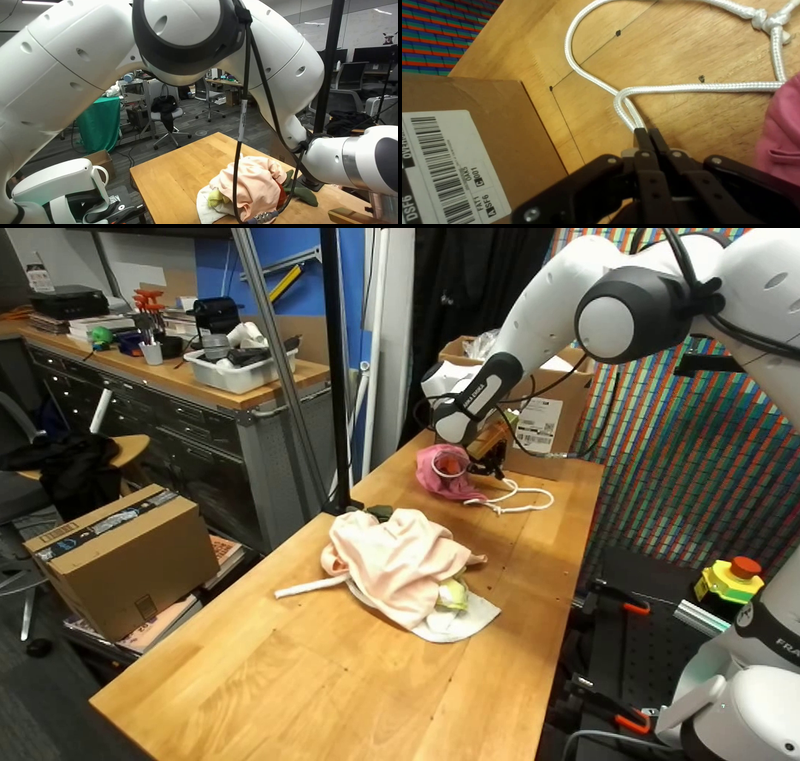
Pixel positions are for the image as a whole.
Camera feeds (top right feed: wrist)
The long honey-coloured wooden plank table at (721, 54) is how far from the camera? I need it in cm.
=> About 17.8 centimeters.
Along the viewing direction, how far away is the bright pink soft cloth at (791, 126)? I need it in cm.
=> About 13.8 centimeters.
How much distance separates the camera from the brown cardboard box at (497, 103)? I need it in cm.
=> About 24.9 centimeters.
